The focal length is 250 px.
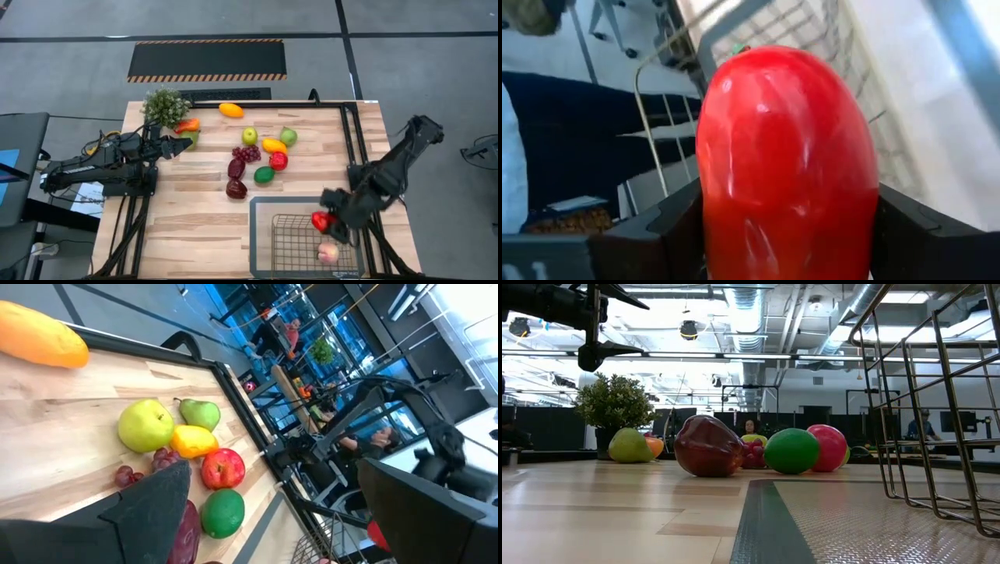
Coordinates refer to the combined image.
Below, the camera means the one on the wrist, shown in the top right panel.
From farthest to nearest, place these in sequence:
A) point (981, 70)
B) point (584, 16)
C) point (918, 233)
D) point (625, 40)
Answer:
point (584, 16) → point (625, 40) → point (981, 70) → point (918, 233)

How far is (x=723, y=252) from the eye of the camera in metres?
0.071

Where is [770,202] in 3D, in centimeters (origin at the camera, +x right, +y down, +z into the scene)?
(0.5, 1.6, 6.4)

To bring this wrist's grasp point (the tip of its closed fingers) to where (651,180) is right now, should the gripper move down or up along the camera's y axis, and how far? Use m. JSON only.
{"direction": "down", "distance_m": 0.237}

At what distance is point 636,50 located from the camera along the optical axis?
5.039 feet

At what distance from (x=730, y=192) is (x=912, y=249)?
0.161 feet

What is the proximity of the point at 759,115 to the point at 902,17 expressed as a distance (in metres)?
0.262

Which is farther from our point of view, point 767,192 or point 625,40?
point 625,40

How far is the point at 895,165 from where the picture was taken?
0.258m

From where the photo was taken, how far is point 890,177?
0.854 ft

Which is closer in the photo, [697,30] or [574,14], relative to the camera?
[697,30]

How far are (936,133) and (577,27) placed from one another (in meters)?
2.315

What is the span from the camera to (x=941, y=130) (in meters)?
0.237

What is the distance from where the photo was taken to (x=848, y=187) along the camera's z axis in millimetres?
68

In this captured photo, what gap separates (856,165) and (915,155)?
0.224 meters

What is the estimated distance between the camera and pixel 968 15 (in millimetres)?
223

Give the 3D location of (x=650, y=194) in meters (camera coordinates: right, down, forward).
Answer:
(-0.672, 0.358, 1.678)

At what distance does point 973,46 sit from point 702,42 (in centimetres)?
31.4

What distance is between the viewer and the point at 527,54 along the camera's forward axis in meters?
2.237

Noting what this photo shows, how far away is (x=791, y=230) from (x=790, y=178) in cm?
1.4

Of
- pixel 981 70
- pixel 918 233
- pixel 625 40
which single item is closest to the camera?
pixel 918 233

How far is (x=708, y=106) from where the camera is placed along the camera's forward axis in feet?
0.243

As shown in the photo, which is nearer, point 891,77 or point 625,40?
point 891,77

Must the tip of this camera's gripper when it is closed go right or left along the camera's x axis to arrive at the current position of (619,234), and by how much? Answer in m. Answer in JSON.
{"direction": "left", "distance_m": 0.041}

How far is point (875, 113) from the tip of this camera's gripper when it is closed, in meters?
0.202

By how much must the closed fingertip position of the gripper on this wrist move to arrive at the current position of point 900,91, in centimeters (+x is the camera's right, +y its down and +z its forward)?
(13.9, -6.8, 14.3)

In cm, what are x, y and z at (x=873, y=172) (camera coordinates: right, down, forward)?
(3.5, 0.9, 7.3)
